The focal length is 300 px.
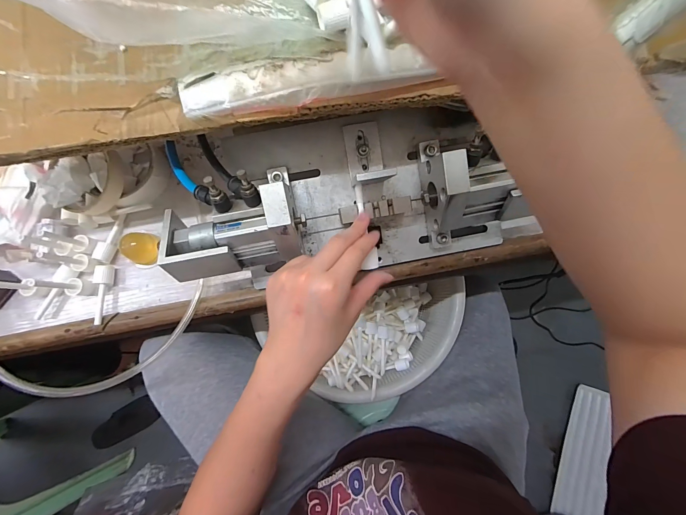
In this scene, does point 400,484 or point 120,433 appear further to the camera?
point 120,433

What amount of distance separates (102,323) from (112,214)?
4.82 inches

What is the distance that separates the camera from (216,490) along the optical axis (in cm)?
26.6

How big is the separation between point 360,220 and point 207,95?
0.510ft

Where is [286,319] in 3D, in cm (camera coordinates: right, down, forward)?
(-4.3, 4.8, 23.3)

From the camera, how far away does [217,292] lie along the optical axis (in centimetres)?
34.4

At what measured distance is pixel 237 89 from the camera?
0.22 m

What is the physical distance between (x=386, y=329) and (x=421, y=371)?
0.287ft

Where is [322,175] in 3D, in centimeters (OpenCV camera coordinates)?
(-2.1, -8.6, 31.6)

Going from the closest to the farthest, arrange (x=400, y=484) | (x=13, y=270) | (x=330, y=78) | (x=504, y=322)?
1. (x=330, y=78)
2. (x=400, y=484)
3. (x=13, y=270)
4. (x=504, y=322)

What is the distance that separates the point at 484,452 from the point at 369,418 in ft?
0.67

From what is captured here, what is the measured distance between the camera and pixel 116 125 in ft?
0.76

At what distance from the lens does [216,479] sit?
0.27 metres

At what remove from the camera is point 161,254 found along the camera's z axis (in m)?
0.26

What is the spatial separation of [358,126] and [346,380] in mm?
376

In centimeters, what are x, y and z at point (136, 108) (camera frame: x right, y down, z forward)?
(-16.0, -11.5, 23.2)

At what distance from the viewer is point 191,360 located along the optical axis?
38.3 centimetres

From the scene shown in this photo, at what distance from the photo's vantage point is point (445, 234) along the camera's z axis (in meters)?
0.32

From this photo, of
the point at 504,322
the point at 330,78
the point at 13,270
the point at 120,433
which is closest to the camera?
the point at 330,78

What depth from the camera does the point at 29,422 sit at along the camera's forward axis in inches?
39.80

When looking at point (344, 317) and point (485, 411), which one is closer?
point (344, 317)

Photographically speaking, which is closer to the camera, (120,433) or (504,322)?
(504,322)

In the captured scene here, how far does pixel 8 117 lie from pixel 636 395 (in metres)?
0.48
